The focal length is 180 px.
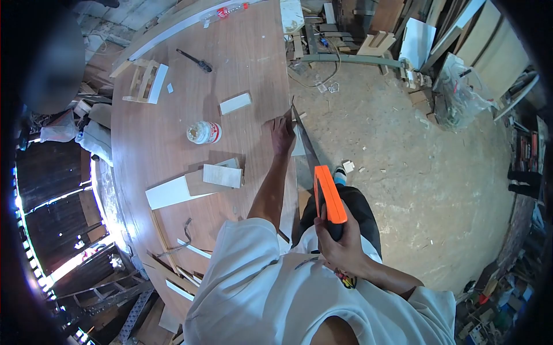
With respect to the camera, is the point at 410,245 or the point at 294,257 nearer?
the point at 294,257

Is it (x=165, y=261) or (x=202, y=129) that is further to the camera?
(x=165, y=261)

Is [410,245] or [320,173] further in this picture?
[410,245]

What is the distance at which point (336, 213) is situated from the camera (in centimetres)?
23.6

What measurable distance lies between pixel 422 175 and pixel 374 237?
1.178 metres

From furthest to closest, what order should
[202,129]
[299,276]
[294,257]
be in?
[202,129] > [294,257] > [299,276]

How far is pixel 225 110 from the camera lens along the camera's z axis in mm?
589

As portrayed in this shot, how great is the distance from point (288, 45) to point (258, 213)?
1.427 meters

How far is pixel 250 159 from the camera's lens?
63.4 cm

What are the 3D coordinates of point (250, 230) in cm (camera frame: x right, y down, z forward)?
(-6.1, 9.0, 29.4)

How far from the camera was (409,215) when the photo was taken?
1357 millimetres

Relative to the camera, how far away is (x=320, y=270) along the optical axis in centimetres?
26.7

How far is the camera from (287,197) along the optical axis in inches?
25.33

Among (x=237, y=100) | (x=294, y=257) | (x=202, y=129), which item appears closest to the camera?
(x=294, y=257)

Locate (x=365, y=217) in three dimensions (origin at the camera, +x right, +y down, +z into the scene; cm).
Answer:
(32.5, 16.1, 66.5)

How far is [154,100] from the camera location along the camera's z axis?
0.618 m

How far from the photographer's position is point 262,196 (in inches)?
14.93

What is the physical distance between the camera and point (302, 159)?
134.7cm

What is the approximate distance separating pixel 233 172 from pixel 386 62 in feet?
4.661

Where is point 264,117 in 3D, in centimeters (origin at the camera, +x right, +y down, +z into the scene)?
(-7.7, -21.6, 59.5)

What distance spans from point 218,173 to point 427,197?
178.0 centimetres

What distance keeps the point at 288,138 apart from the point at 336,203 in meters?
0.342

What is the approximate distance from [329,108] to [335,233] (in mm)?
1222
